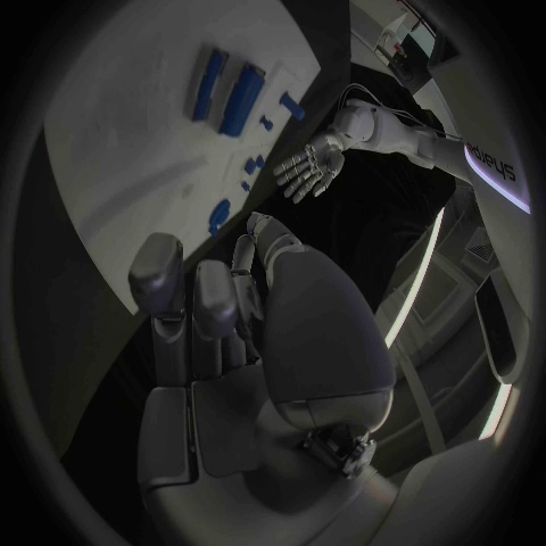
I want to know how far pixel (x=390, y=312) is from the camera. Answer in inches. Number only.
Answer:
104.2
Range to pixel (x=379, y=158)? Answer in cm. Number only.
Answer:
84.8
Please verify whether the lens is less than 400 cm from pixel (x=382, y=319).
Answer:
yes
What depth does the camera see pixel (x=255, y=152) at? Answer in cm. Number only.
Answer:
26.8
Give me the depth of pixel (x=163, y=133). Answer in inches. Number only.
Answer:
3.4
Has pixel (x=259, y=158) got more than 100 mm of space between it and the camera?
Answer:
yes
